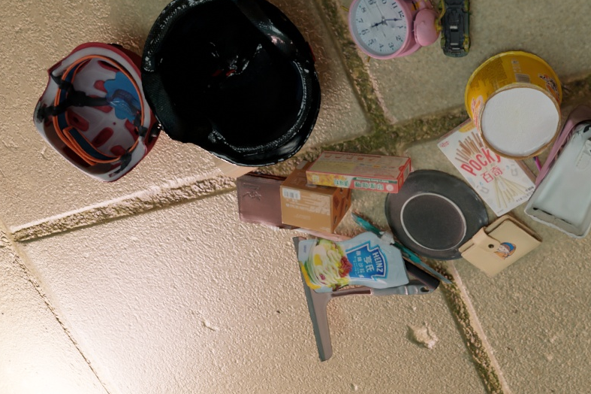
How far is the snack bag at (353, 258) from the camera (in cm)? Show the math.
Edge pixels: (301, 269), (402, 257)
Real span ≈ 18.1 cm
Span in the image = √((402 − 301)² + (269 − 257)²) = 102 px
Focal length ≈ 690 px
Depth = focal length × real span / span in the image = 690 × 18.1 / 102 = 122.4 cm
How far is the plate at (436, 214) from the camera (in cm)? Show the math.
Edge pixels: (386, 195), (460, 255)
Real span ≈ 15.9 cm
Span in the image = √((460 − 386)² + (255 − 195)²) = 95 px
Depth = focal length × real span / span in the image = 690 × 15.9 / 95 = 115.5 cm
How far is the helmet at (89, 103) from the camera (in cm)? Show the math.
Edge pixels: (98, 42), (99, 179)
Real span ≈ 23.9 cm
Span in the image = √((99 − 98)² + (179 − 42)²) = 137 px
Depth = focal length × real span / span in the image = 690 × 23.9 / 137 = 120.4 cm
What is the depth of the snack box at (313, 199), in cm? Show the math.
Edge pixels: (280, 197), (351, 197)
Real span ≈ 12.0 cm
Span in the image = 351 − 280 = 71 px
Depth = focal length × real span / span in the image = 690 × 12.0 / 71 = 116.6 cm
